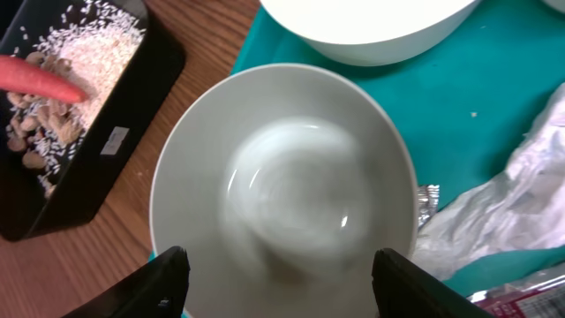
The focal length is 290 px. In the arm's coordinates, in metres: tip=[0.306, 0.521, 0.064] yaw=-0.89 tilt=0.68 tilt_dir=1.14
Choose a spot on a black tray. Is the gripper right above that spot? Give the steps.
Black tray: pixel (69, 201)
Where the gripper would land: (319, 243)
Gap right in the picture ≈ -0.169 m
Gap up in the picture ≈ 0.021 m
Picture right, in the arm's axes = (cos(yaw), sin(yaw)) = (cos(-0.89), sin(-0.89)) = (0.629, -0.777)
Picture up, in the arm's axes = (-sin(yaw), cos(yaw)) = (0.777, 0.629)
Move = gap right × picture right + gap up × picture up = -0.169 × (0.629, -0.777) + 0.021 × (0.777, 0.629) = (-0.090, 0.145) m
Target = tip + move = (0.306, 0.521) + (-0.090, 0.145) = (0.216, 0.666) m
Length of the move = √((-0.090)² + 0.145²) = 0.171 m
Lined up (within 0.02 m)? 0.171 ≥ 0.02, so no
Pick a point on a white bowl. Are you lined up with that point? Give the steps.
White bowl: pixel (365, 32)
Where the gripper would land: (319, 243)
Gap right in the picture ≈ 0.031 m
Gap up in the picture ≈ 0.089 m
Picture right, in the arm's axes = (cos(yaw), sin(yaw)) = (cos(-0.89), sin(-0.89)) = (0.629, -0.777)
Picture up, in the arm's axes = (-sin(yaw), cos(yaw)) = (0.777, 0.629)
Move = gap right × picture right + gap up × picture up = 0.031 × (0.629, -0.777) + 0.089 × (0.777, 0.629) = (0.089, 0.032) m
Target = tip + move = (0.306, 0.521) + (0.089, 0.032) = (0.395, 0.553) m
Length of the move = √(0.089² + 0.032²) = 0.095 m
Lined up (within 0.02 m)? 0.095 ≥ 0.02, so no
